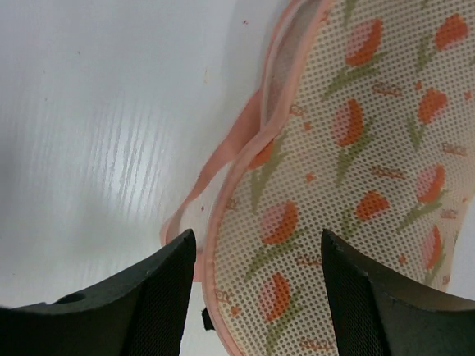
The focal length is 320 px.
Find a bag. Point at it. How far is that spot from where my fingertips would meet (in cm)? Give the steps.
Where the fingertips would meet: at (256, 236), depth ≈ 14.9 cm
Bag: at (367, 139), depth ≈ 19.6 cm
Ahead = object depth - fingertip depth = 19.6 - 14.9 = 4.7 cm
Right of the fingertips ≈ 6.7 cm
Down from the fingertips ≈ -5.3 cm
Distance = sqrt(ahead^2 + right^2 + down^2) = sqrt(4.7^2 + 6.7^2 + (-5.3)^2) = 9.8 cm
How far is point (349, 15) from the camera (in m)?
0.183
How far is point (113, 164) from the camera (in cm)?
22.6
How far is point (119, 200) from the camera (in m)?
0.230
